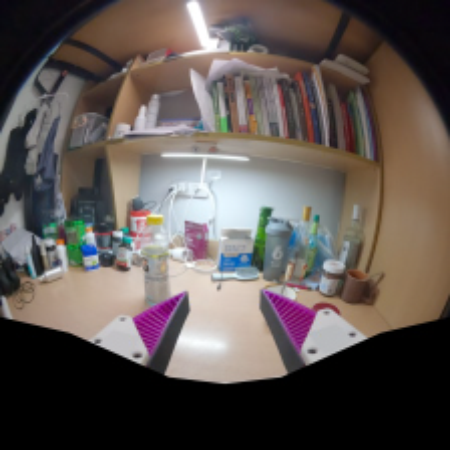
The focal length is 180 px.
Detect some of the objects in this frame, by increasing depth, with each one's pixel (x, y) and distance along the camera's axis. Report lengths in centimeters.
1. clear plastic bottle: [155, 252]; 36.6 cm
2. book: [332, 93]; 39.1 cm
3. brown mug: [358, 286]; 40.9 cm
4. book: [296, 89]; 43.3 cm
5. book: [232, 97]; 46.4 cm
6. book: [244, 127]; 47.7 cm
7. white bottle: [139, 123]; 50.7 cm
8. clear glass bottle: [350, 252]; 52.9 cm
9. gray shaker bottle: [278, 232]; 56.8 cm
10. white bottle: [155, 105]; 57.3 cm
11. blue and white box: [236, 250]; 65.1 cm
12. green glass bottle: [264, 213]; 66.8 cm

